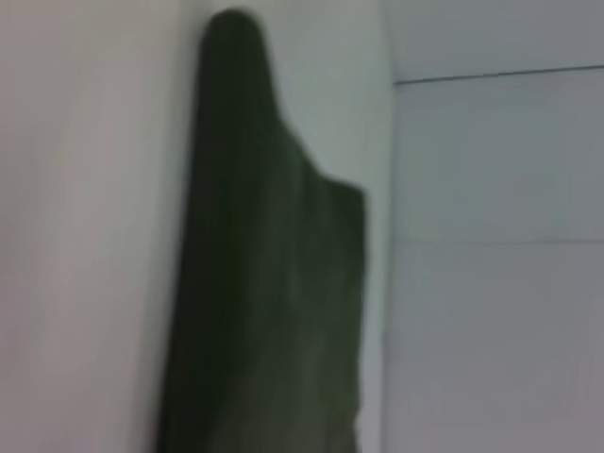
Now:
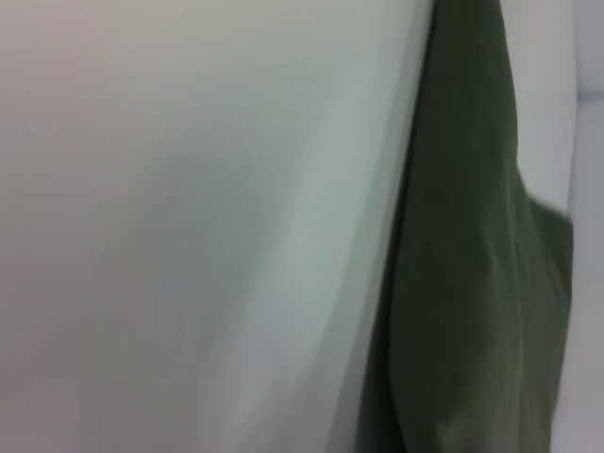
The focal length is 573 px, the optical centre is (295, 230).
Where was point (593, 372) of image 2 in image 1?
[404, 325]
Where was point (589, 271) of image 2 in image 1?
[399, 236]
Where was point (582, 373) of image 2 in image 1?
[396, 327]
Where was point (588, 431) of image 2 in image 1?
[402, 379]
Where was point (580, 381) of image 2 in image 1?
[394, 335]
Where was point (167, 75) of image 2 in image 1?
out of view
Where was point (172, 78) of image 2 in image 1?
out of view
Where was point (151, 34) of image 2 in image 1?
out of view
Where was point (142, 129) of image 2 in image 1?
out of view
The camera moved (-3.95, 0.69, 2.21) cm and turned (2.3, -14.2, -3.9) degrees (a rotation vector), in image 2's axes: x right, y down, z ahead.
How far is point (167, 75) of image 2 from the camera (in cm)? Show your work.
In image 1: out of view, so can't triangulate
Depth by eye ≈ 11.5 cm
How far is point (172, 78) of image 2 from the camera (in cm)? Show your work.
In image 1: out of view, so can't triangulate
Depth by eye ≈ 11.7 cm
